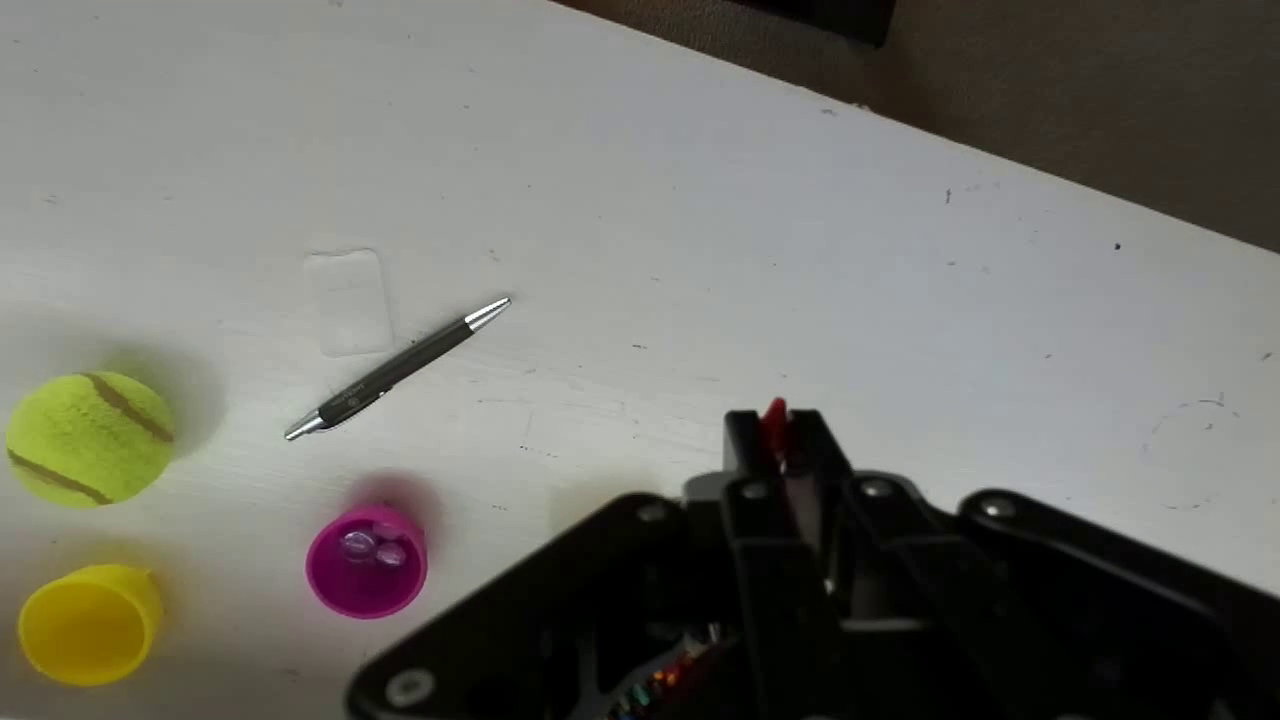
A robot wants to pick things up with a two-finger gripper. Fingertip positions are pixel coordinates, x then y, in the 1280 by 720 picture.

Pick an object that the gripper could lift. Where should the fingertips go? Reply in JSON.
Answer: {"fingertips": [[305, 518], [447, 571]]}

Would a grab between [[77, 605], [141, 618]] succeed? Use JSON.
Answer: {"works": false, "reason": "too_narrow"}

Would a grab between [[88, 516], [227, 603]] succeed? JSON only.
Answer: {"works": false, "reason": "slips"}

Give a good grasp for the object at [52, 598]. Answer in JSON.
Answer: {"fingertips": [[42, 561], [174, 654]]}

